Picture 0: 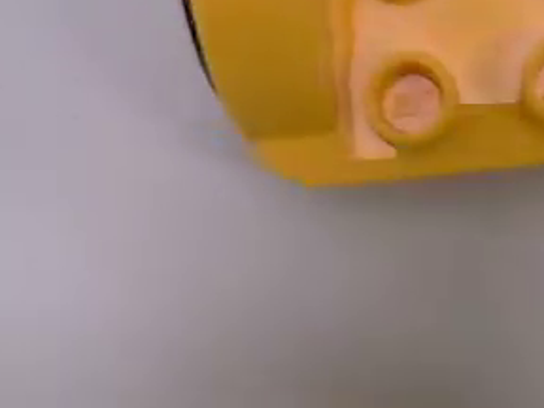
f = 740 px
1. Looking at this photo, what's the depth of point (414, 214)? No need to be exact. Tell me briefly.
Along the camera's viewing axis, point (414, 214) is 10 cm out.
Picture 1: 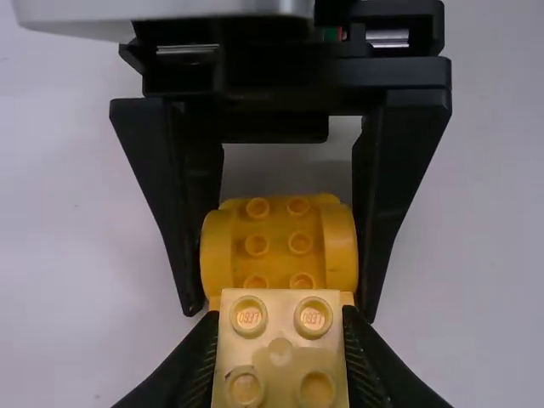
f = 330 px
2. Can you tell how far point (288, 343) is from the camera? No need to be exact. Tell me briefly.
The camera sees point (288, 343) at a depth of 8 cm.
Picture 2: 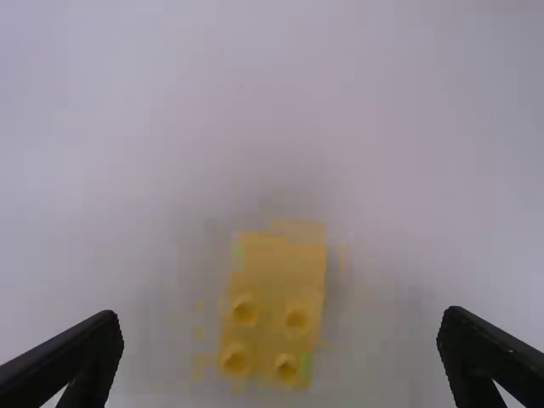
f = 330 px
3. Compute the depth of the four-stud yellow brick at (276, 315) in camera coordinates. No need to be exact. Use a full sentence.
Relative to the camera, the four-stud yellow brick at (276, 315) sits at a depth of 11 cm.
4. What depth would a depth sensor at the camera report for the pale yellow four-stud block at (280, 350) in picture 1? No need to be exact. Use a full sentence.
Along the camera's viewing axis, the pale yellow four-stud block at (280, 350) in picture 1 is 8 cm out.
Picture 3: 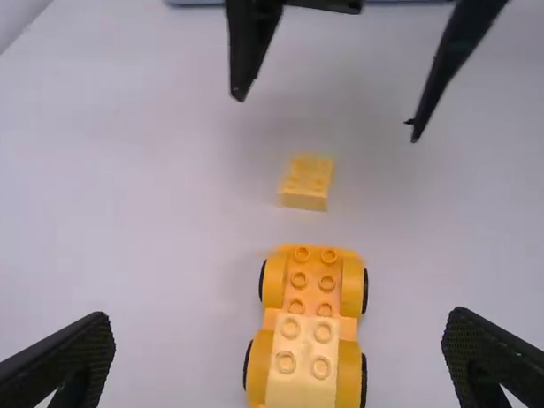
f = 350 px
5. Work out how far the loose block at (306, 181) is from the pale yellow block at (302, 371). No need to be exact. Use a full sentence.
The estimated distance from the pale yellow block at (302, 371) to the loose block at (306, 181) is 13 cm.
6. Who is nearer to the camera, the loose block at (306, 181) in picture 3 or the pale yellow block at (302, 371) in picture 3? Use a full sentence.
Of the loose block at (306, 181) in picture 3 and the pale yellow block at (302, 371) in picture 3, the camera is closer to the pale yellow block.
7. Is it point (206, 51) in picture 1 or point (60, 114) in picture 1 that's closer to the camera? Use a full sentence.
Point (206, 51) in picture 1 and point (60, 114) in picture 1 differ in depth, and the closer of them is point (206, 51) in picture 1.
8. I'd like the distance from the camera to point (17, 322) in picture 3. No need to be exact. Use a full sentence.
In camera coordinates, point (17, 322) in picture 3 has a depth of 23 cm.
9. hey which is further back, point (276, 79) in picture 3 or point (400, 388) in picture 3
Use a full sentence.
Of the two, point (276, 79) in picture 3 and point (400, 388) in picture 3, the farther is point (276, 79) in picture 3.
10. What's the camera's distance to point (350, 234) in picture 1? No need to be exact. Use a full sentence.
Relative to the camera, point (350, 234) in picture 1 sits at a depth of 12 cm.
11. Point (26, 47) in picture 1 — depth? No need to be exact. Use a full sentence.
Looking through the camera, point (26, 47) in picture 1 is about 24 cm away.
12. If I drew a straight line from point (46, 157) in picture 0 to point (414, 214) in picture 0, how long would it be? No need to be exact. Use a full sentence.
The vector from point (46, 157) in picture 0 to point (414, 214) in picture 0 has a length of 5 cm.
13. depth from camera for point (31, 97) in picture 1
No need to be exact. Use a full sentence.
As far as I can tell, point (31, 97) in picture 1 is 21 cm from the camera.
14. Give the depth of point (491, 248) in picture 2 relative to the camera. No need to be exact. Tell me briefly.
The depth of point (491, 248) in picture 2 is 13 cm.
